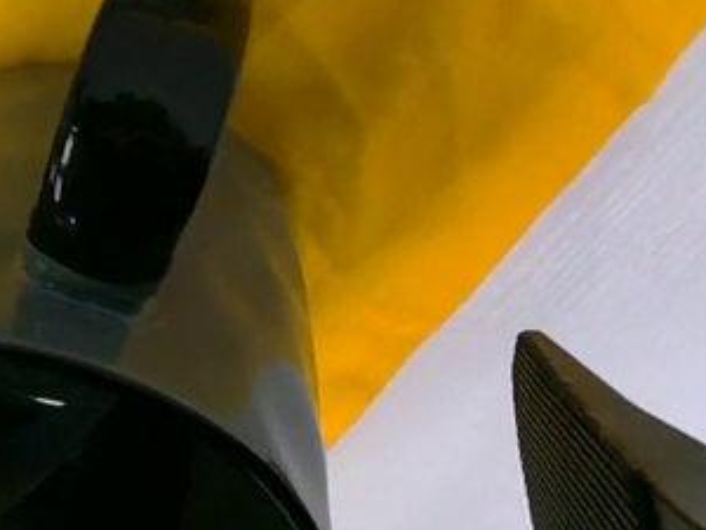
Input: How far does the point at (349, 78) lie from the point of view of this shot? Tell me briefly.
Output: Relative to the camera, the point at (349, 78) sits at a depth of 0.166 meters.
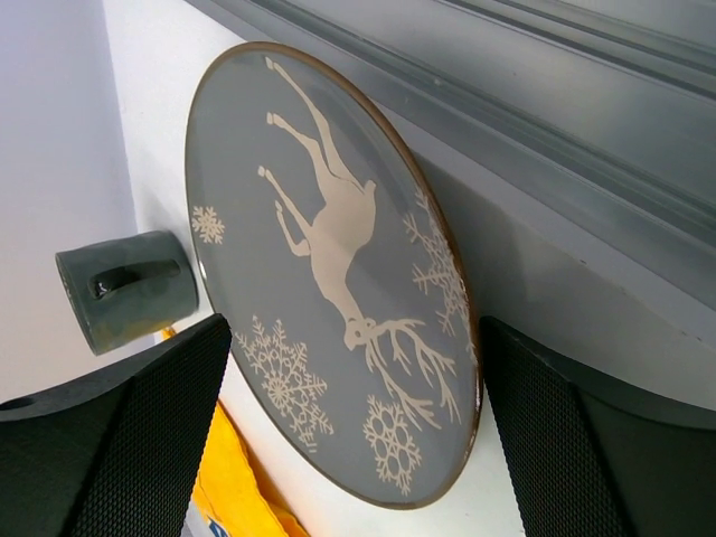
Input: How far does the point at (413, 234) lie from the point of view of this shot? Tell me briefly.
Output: Relative to the camera, the point at (413, 234) sits at a depth of 0.143 meters.
